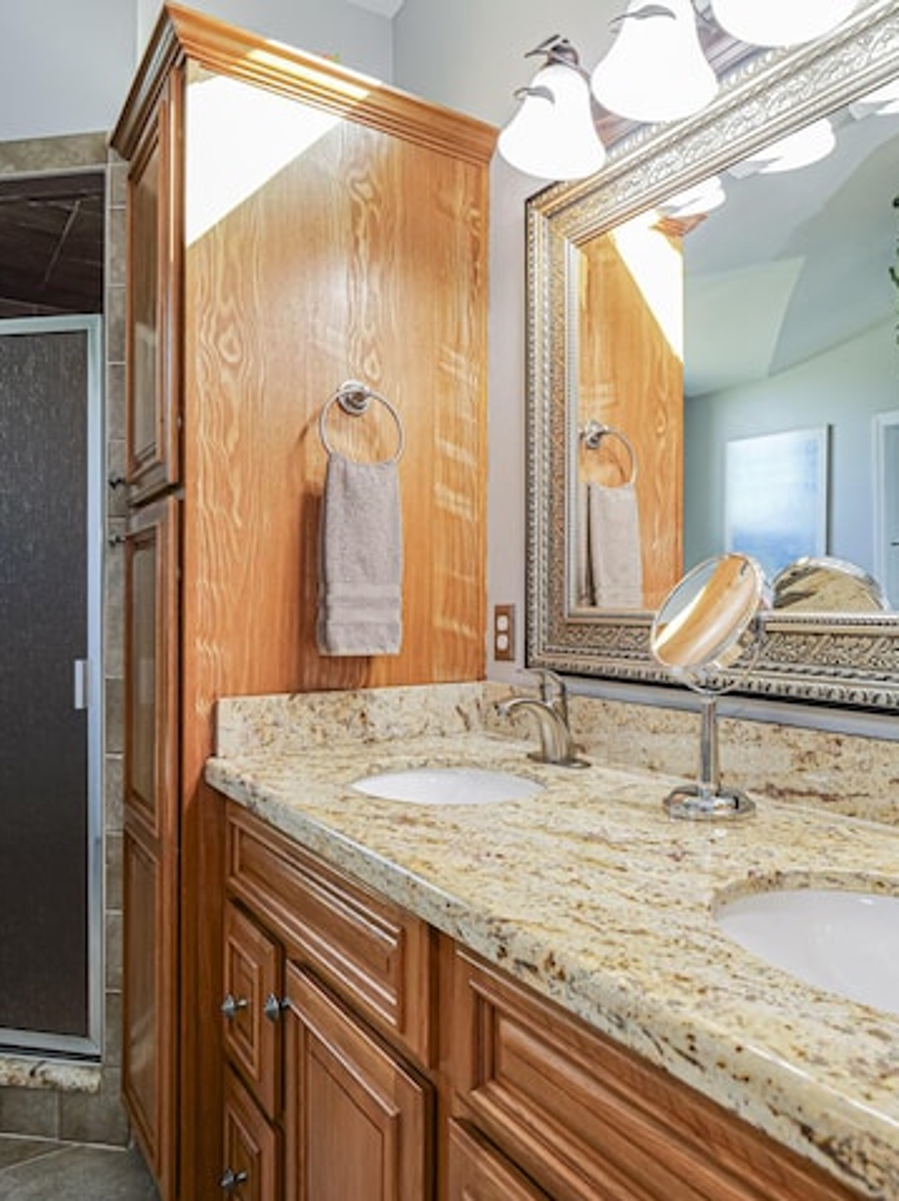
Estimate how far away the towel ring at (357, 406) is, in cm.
174.7
